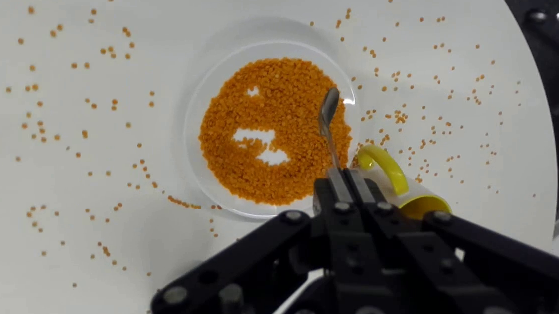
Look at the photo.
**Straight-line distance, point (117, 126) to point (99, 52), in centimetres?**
Approx. 6.7 centimetres

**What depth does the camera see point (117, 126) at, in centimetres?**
Approx. 31.7 centimetres

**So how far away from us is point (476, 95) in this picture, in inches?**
Approx. 16.8 inches

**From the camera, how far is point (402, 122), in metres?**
Approx. 0.408 metres

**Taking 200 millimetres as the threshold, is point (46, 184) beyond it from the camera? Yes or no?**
Yes

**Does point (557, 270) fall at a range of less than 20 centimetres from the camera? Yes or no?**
Yes

